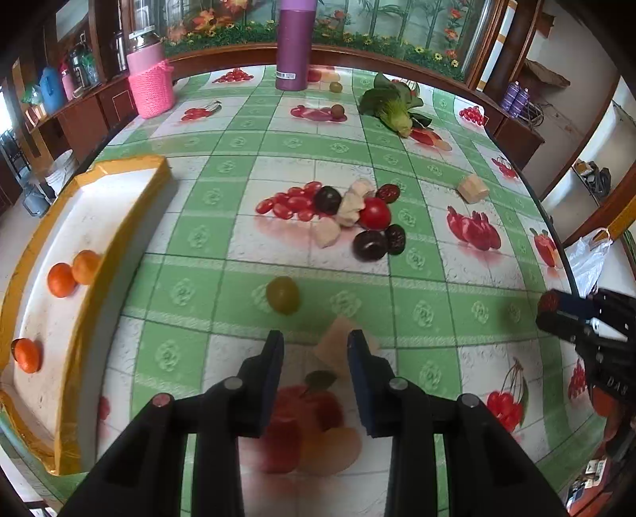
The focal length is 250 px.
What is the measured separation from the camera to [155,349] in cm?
14.6

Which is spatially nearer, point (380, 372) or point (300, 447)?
point (380, 372)

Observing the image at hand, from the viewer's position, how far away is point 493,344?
17.6 cm

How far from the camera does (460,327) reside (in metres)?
0.182

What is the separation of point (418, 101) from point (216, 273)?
0.416 metres

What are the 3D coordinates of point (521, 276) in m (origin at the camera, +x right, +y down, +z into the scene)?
(0.254, 0.004, 0.220)

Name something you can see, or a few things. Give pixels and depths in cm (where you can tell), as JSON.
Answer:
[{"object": "red tomato", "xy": [375, 213], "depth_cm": 19.5}, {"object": "green grape", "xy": [283, 295], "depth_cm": 16.0}, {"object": "pink jar", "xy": [151, 80]}, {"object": "purple flask", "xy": [294, 44]}]

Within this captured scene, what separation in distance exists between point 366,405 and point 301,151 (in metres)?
0.271

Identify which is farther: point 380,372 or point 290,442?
point 290,442

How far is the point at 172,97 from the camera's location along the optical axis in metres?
0.306

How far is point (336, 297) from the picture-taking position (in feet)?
0.602

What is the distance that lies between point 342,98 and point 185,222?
1.215 ft

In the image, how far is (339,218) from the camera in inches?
7.57

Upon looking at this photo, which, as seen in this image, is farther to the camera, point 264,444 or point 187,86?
point 187,86

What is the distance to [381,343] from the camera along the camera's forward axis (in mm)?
170

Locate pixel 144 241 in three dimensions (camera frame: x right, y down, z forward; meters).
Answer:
(-0.150, -0.029, 0.176)

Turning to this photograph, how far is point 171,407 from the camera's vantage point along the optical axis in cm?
6.0

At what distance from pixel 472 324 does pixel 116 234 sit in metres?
0.302
